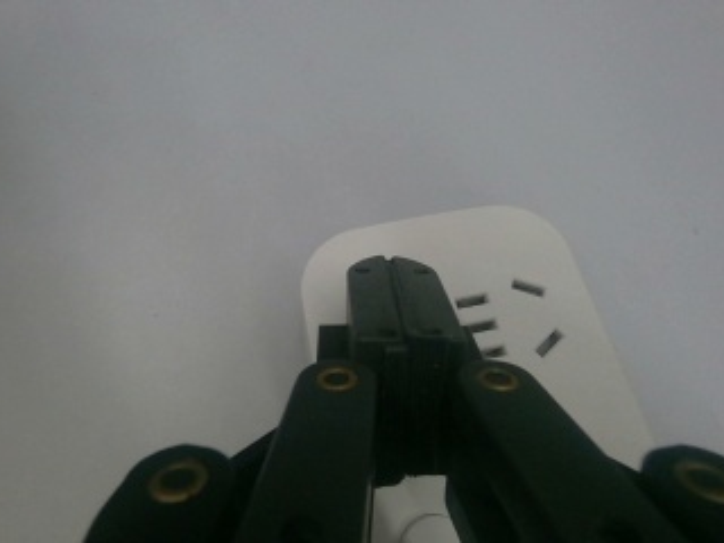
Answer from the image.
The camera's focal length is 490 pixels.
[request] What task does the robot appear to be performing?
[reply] The robot appears to be positioning its closed gripper over a white power strip, possibly in order to press or handle it.
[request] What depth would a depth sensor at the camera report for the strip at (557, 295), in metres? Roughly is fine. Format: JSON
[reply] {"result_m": 0.12}
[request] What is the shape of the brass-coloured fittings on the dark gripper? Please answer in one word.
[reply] Round
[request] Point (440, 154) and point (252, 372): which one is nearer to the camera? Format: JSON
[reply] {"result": "point (252, 372)"}
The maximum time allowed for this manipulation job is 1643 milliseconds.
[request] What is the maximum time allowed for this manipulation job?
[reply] The maximum time allowed for this job is 1643 milliseconds.
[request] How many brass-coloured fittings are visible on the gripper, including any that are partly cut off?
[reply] Four brass-coloured fittings are visible on the gripper.
